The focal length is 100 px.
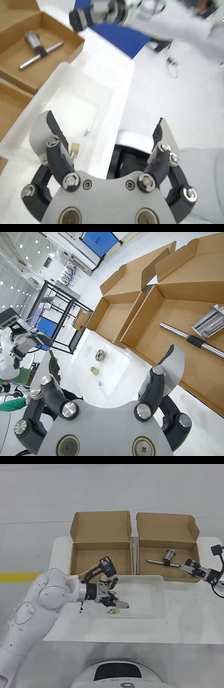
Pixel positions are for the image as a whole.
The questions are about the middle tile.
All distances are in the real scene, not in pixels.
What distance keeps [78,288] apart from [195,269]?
4.862m

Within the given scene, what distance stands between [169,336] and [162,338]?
1.9cm

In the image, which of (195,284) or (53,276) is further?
(53,276)

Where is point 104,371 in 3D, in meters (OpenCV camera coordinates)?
(-0.037, 0.118, 0.443)

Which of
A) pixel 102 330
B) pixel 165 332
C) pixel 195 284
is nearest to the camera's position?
pixel 195 284

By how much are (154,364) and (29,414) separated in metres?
0.266

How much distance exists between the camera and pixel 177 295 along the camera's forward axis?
284mm

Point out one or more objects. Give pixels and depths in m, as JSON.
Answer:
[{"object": "cardboard box", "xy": [116, 316], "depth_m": 0.517}, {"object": "blue panel", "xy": [99, 239], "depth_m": 3.033}, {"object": "small carton", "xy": [82, 320], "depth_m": 1.438}]

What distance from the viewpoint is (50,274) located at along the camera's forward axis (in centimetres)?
424.6

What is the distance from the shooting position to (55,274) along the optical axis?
430.0 centimetres

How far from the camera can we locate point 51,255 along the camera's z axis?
4047 mm

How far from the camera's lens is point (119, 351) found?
1.370 ft

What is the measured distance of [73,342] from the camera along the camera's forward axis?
153.0 centimetres

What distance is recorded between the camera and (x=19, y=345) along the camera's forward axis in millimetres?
316

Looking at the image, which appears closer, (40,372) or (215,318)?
(40,372)

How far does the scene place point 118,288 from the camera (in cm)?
50.6

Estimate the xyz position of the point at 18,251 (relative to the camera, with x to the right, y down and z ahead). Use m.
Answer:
(-3.440, -3.371, 3.164)

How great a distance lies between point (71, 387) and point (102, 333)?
1863mm
